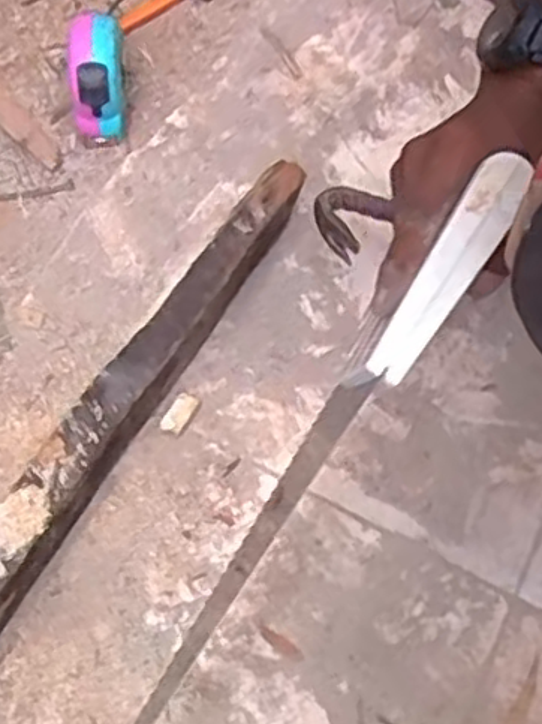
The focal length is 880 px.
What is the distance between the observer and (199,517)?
588 millimetres

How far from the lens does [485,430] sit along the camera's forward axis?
621 mm

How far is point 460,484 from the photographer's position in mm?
607

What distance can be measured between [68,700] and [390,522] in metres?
0.239

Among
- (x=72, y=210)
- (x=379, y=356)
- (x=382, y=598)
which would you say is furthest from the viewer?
(x=72, y=210)

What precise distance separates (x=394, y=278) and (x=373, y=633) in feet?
0.849

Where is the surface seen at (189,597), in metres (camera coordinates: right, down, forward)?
(-0.054, 0.154, 0.569)

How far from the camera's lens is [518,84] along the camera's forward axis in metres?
0.476

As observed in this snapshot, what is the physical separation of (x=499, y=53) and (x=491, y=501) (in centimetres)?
28.7

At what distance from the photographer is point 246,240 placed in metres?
0.594

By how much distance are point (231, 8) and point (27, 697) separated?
1.843 ft

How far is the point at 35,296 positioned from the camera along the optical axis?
25.13 inches

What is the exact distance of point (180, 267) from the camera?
2.151ft

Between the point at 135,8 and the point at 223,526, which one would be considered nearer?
the point at 223,526

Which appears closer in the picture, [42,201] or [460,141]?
[460,141]

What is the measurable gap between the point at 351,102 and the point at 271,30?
0.320 ft

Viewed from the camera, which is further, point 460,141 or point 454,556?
point 454,556

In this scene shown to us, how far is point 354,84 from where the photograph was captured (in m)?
0.720

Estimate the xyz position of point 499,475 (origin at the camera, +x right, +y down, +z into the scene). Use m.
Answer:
(0.153, 0.078, 0.610)

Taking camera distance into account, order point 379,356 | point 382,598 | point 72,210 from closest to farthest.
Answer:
point 379,356
point 382,598
point 72,210

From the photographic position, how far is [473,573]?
0.586 metres

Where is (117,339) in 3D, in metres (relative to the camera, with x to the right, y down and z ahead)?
(-0.112, -0.016, 0.631)

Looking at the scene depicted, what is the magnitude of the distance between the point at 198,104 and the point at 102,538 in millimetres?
354
